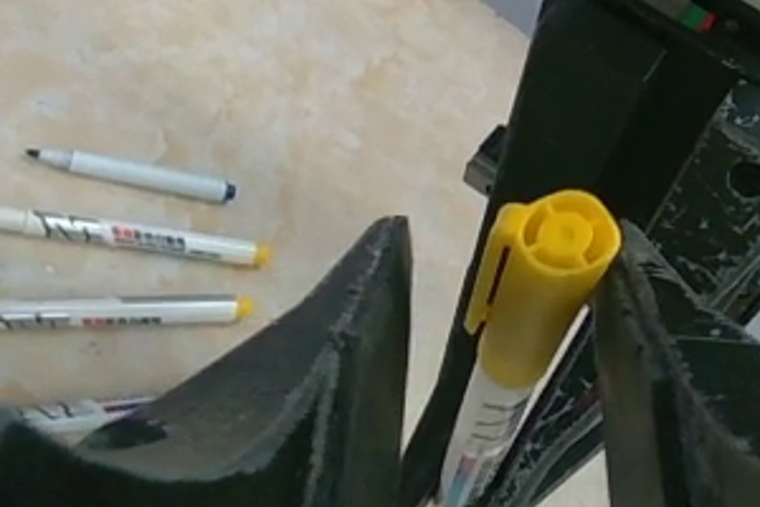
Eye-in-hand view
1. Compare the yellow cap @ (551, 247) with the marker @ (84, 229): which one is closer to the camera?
yellow cap
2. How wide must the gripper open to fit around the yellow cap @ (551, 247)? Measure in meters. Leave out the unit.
0.014
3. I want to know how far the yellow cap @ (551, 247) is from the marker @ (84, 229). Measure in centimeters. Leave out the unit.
31.8
